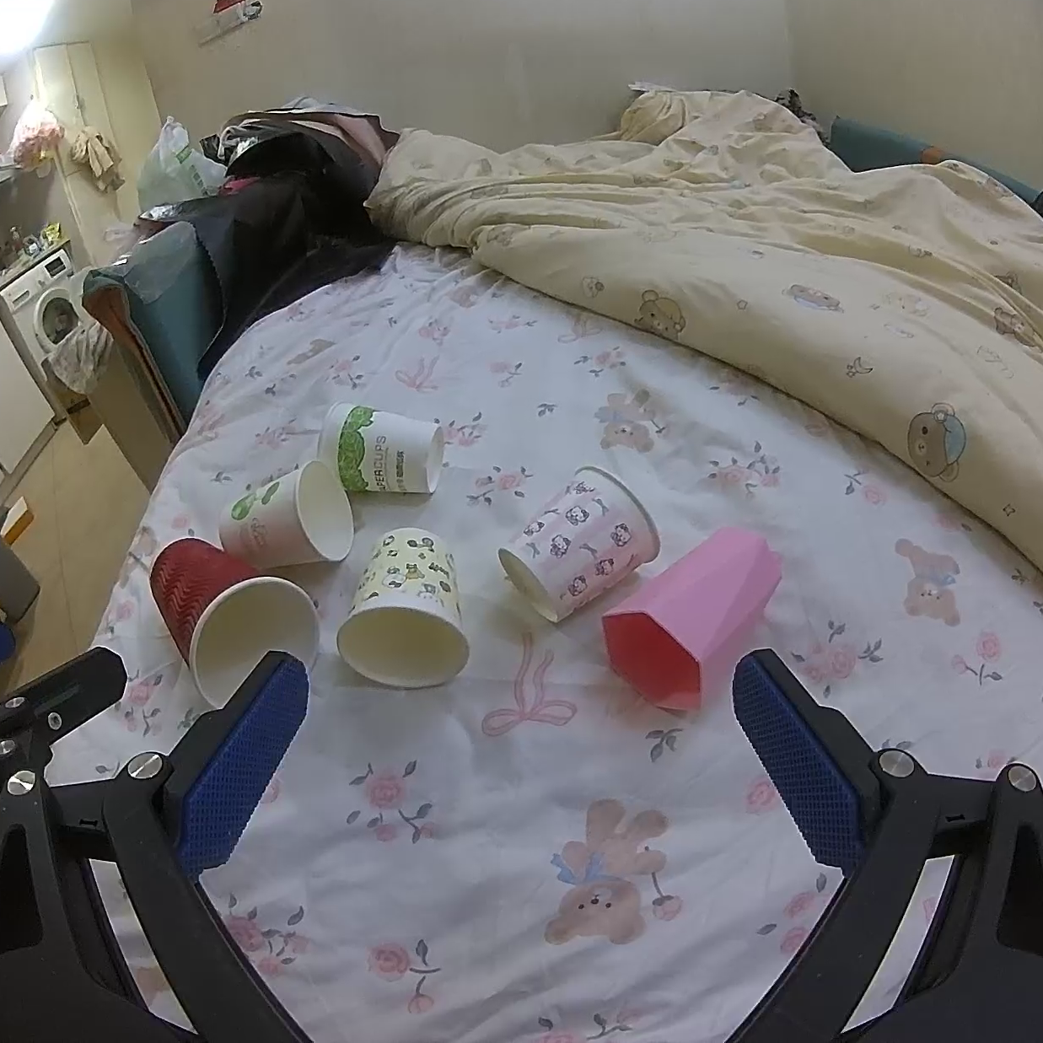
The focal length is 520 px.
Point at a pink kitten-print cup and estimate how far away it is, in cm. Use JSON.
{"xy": [589, 538], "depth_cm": 27.1}
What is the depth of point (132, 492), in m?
1.248
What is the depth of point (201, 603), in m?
0.232
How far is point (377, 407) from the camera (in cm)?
47.6
